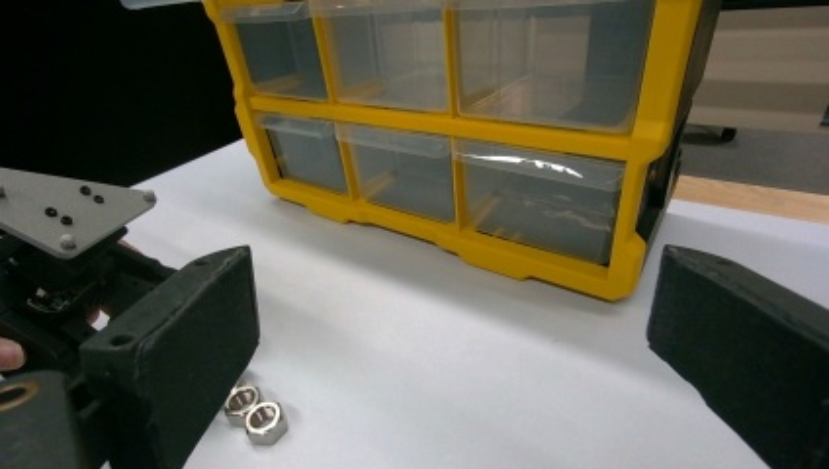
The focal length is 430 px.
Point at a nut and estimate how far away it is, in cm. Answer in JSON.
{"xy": [266, 423], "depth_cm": 24.5}
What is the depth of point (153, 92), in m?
1.034
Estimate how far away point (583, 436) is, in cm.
21.8
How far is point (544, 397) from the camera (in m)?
0.240
